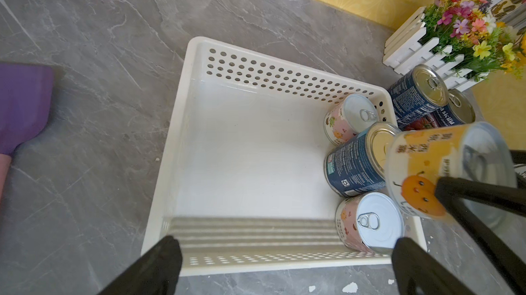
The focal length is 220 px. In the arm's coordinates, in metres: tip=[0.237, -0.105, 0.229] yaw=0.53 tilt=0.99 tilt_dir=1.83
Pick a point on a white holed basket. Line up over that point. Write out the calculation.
White holed basket: pixel (246, 201)
Going straight down, the gripper lands at: (215, 246)
Offset right in the image ≈ 0.037 m
Offset up in the image ≈ 0.053 m
Image right, in the arm's axes = (cos(yaw), sin(yaw)) = (cos(0.53), sin(0.53)) = (0.863, 0.506)
Image up, in the arm's axes = (-sin(yaw), cos(yaw)) = (-0.506, 0.863)
Move = offset right × image right + offset up × image up = 0.037 × (0.863, 0.506) + 0.053 × (-0.506, 0.863) = (0.005, 0.064) m
Target = tip + move = (0.237, -0.105) + (0.005, 0.064) = (0.242, -0.041) m
Length of the move = √(0.005² + 0.064²) = 0.064 m
Lined up before the move (within 0.02 m)? 0.064 ≥ 0.02, so no
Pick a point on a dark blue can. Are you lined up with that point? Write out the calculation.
Dark blue can: pixel (418, 93)
Going straight down, the gripper lands at: (215, 246)
Offset right in the image ≈ 0.309 m
Offset up in the image ≈ 0.225 m
Image right, in the arm's axes = (cos(yaw), sin(yaw)) = (cos(0.53), sin(0.53)) = (0.863, 0.506)
Image up, in the arm's axes = (-sin(yaw), cos(yaw)) = (-0.506, 0.863)
Move = offset right × image right + offset up × image up = 0.309 × (0.863, 0.506) + 0.225 × (-0.506, 0.863) = (0.153, 0.351) m
Target = tip + move = (0.237, -0.105) + (0.153, 0.351) = (0.390, 0.246) m
Length of the move = √(0.153² + 0.351²) = 0.383 m
Lined up (within 0.02 m)? 0.383 ≥ 0.02, so no
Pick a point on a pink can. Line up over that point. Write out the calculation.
Pink can: pixel (351, 116)
Going straight down, the gripper lands at: (215, 246)
Offset right in the image ≈ 0.191 m
Offset up in the image ≈ 0.180 m
Image right, in the arm's axes = (cos(yaw), sin(yaw)) = (cos(0.53), sin(0.53)) = (0.863, 0.506)
Image up, in the arm's axes = (-sin(yaw), cos(yaw)) = (-0.506, 0.863)
Move = offset right × image right + offset up × image up = 0.191 × (0.863, 0.506) + 0.180 × (-0.506, 0.863) = (0.074, 0.252) m
Target = tip + move = (0.237, -0.105) + (0.074, 0.252) = (0.311, 0.147) m
Length of the move = √(0.074² + 0.252²) = 0.263 m
Lined up before the move (within 0.02 m)? 0.263 ≥ 0.02, so no
